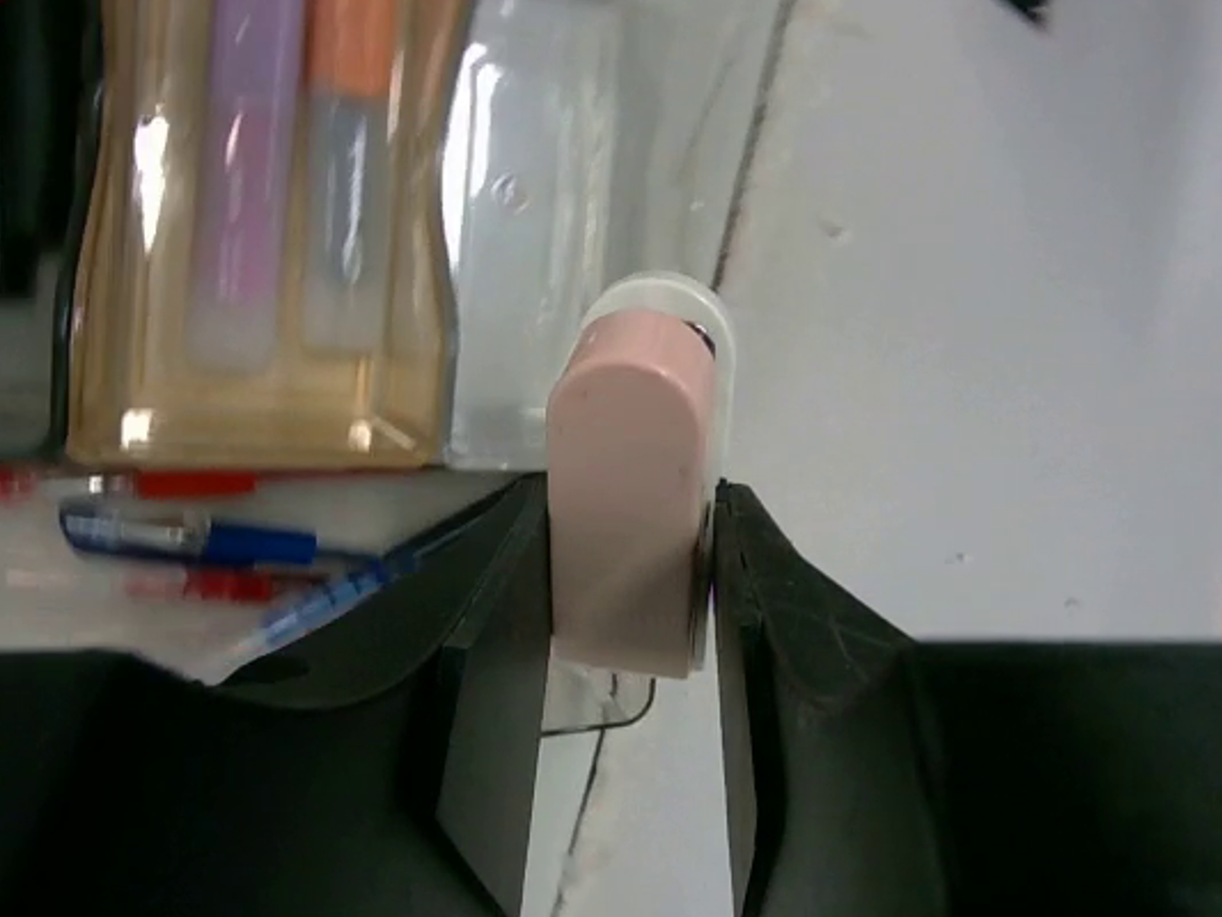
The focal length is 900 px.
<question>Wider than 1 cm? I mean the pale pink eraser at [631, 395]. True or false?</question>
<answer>True</answer>
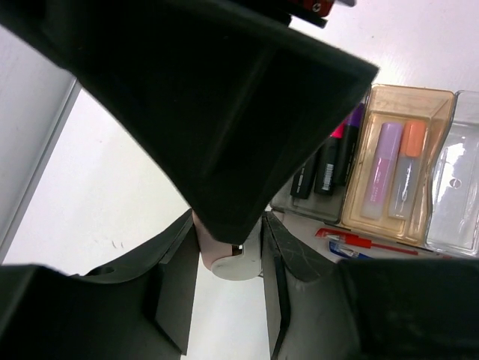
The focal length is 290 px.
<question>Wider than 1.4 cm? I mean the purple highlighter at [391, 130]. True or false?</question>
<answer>True</answer>
